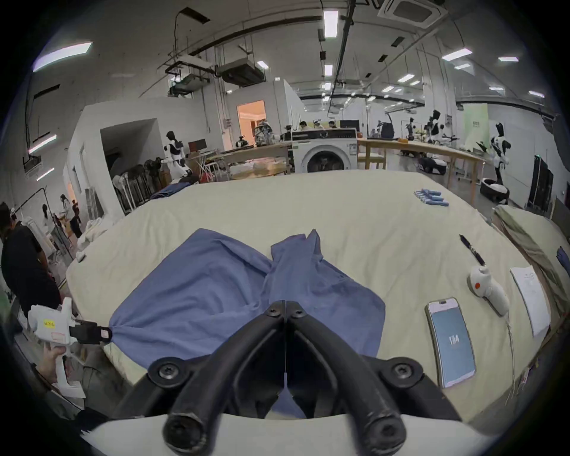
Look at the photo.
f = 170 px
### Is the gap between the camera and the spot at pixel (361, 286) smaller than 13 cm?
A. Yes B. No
B

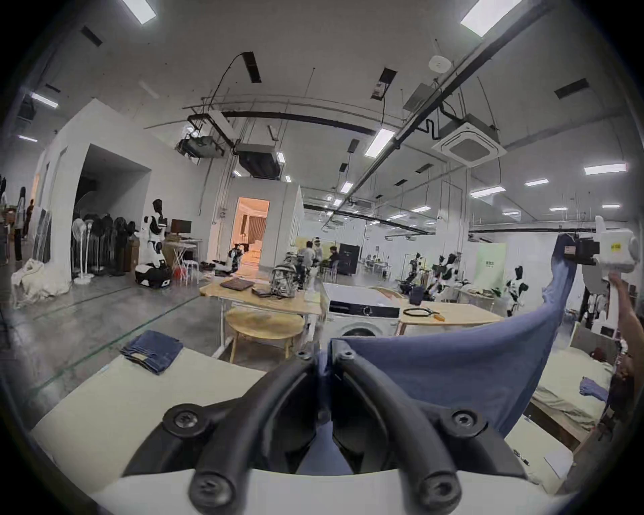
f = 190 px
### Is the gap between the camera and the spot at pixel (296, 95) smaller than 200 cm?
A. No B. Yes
A

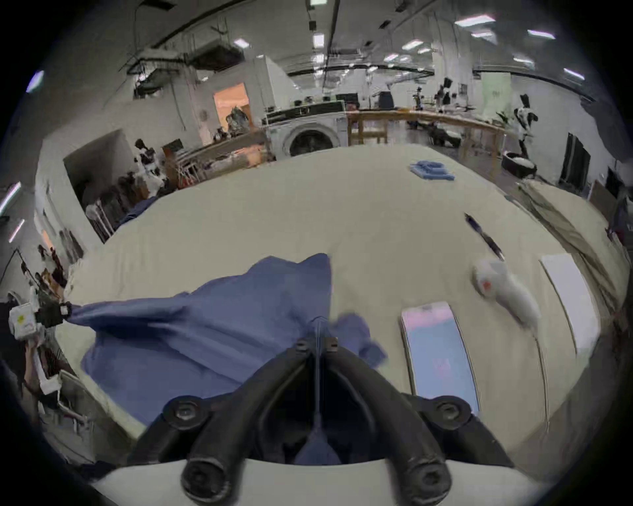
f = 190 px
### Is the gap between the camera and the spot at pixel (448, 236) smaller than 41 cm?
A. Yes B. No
A

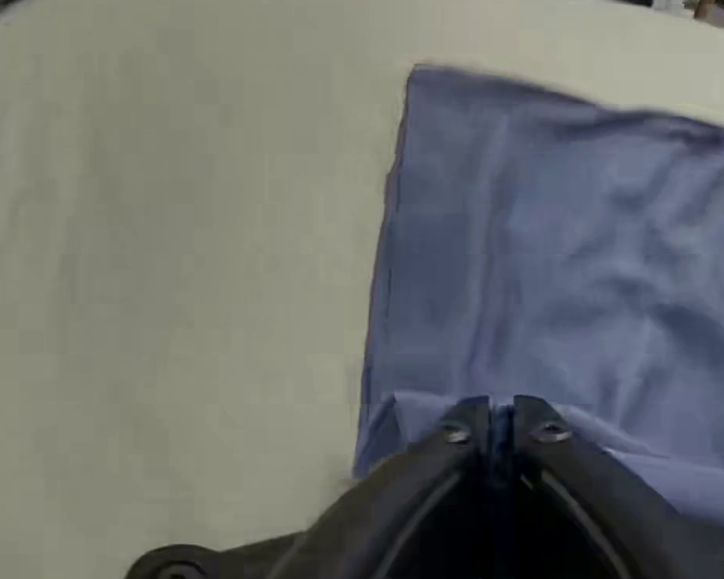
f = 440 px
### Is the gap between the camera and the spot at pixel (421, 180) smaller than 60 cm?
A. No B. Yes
B

